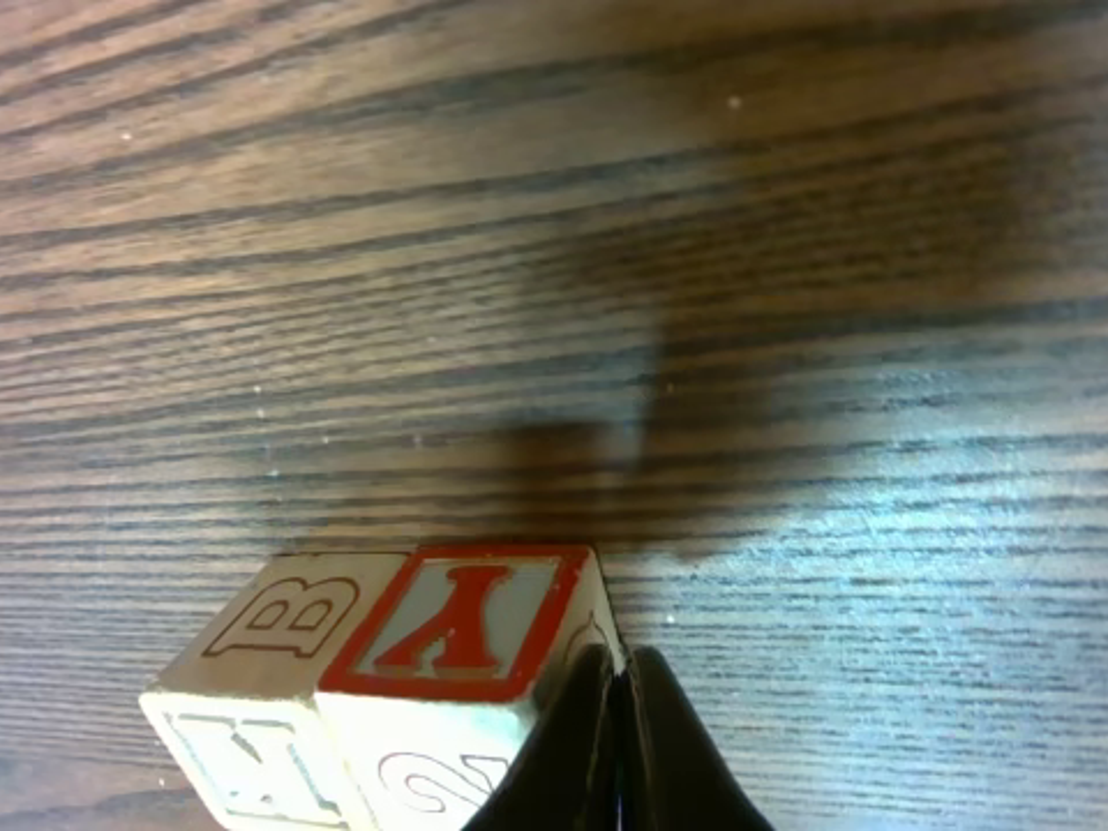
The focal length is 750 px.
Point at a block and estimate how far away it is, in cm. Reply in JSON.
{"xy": [442, 679], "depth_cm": 8.9}
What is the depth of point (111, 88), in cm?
9.3
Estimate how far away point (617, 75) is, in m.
0.08
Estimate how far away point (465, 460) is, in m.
0.11
